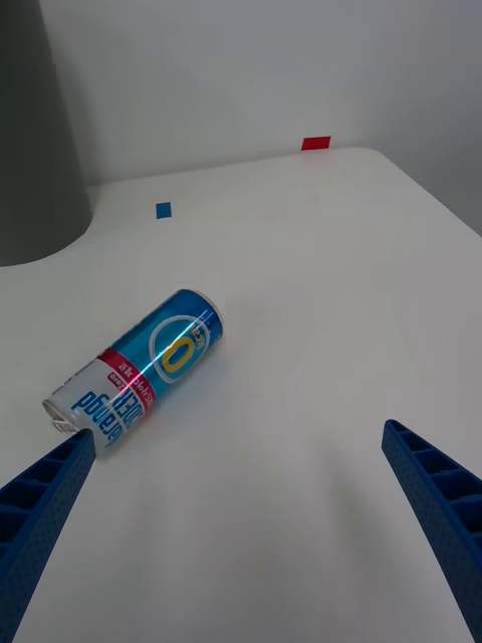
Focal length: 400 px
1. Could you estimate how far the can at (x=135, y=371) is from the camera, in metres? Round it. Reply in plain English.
From where the picture was taken, the can at (x=135, y=371) is about 0.26 metres away.
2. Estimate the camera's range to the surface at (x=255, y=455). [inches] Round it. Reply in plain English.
Seen from the camera, the surface at (x=255, y=455) lies at a depth of 10 inches.
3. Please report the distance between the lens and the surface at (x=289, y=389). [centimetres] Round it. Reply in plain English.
From the viewpoint of this photo, the surface at (x=289, y=389) is 30 centimetres away.
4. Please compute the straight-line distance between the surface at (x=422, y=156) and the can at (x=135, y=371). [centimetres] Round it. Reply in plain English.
The distance of the surface at (x=422, y=156) from the can at (x=135, y=371) is about 62 centimetres.
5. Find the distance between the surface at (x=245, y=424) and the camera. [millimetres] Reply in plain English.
Measured from the camera, the surface at (x=245, y=424) is 282 millimetres away.
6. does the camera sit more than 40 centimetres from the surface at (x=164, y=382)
No
